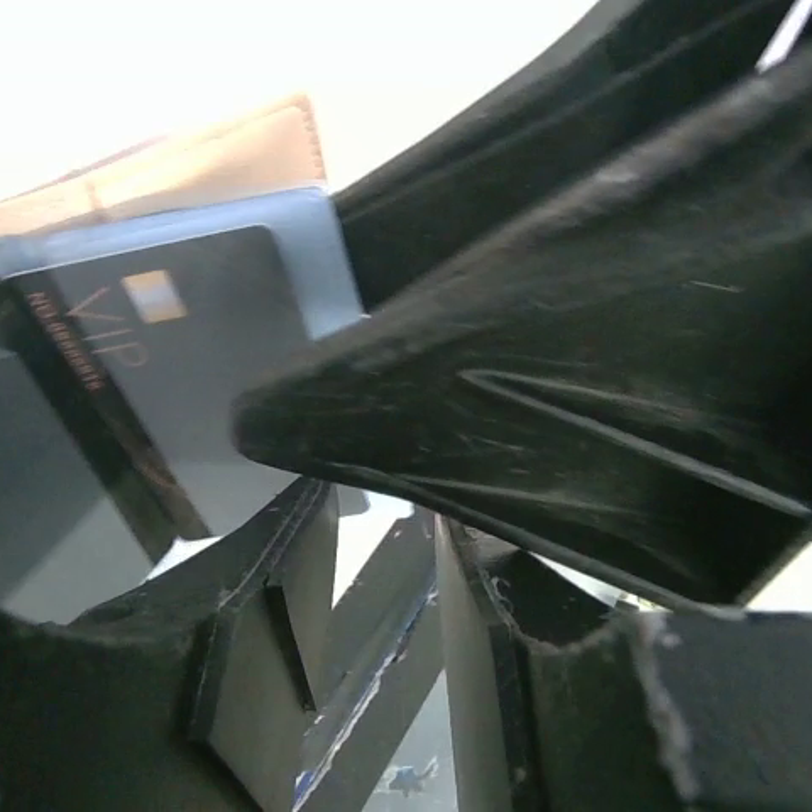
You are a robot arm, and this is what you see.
Input: What's the along-axis gap between the gripper tips and the tan card holder @ (x=161, y=170)?
Output: About 0.056 meters.
Input: How far is the tan card holder @ (x=161, y=170) laterally from where the fingertips are?
Output: Left: 0.051 meters.
